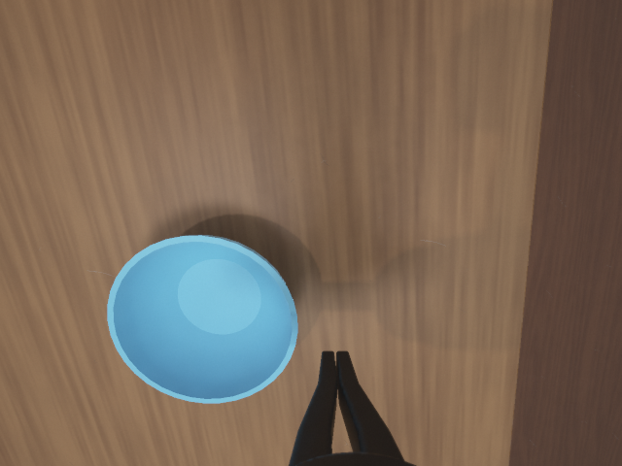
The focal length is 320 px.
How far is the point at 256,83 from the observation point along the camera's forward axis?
163 millimetres

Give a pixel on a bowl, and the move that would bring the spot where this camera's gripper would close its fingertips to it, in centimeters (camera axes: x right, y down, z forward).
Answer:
[202, 318], offset (-7.6, -0.5, 5.5)

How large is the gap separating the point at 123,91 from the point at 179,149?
0.125ft

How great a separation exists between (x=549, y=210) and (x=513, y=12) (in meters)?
0.96

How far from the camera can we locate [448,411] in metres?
0.22

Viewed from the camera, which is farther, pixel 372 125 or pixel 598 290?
pixel 598 290

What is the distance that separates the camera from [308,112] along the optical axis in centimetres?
16.7

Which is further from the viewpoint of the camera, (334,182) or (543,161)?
(543,161)

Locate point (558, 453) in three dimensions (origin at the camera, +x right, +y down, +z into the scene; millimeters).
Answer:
(895, 800, 1161)

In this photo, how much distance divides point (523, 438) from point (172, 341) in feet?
4.70

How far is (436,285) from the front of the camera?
0.638 feet

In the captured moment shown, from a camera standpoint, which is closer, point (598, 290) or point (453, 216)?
point (453, 216)

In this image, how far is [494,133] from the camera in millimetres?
171

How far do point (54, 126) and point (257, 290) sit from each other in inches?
5.43

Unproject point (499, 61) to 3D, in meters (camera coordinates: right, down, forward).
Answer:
(0.095, -0.086, 0.162)

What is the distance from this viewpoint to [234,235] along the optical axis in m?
0.18

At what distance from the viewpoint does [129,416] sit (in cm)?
21.9

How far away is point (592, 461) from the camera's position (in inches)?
46.17
